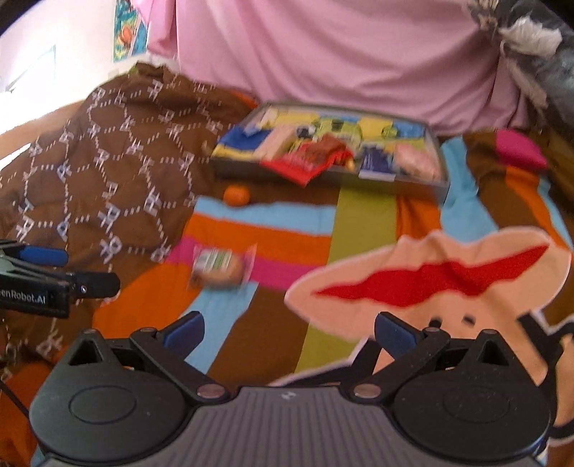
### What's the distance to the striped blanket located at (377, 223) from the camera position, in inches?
I'd say 12.4in.

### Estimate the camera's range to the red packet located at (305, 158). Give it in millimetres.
About 340mm from the camera.

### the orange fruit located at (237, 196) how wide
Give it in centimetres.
I'd estimate 3.9cm.

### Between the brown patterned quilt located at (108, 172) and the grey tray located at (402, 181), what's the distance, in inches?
About 16.9in apart.

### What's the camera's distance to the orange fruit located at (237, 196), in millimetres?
The depth is 349mm.

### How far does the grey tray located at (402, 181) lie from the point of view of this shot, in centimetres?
It's about 30.9cm away.

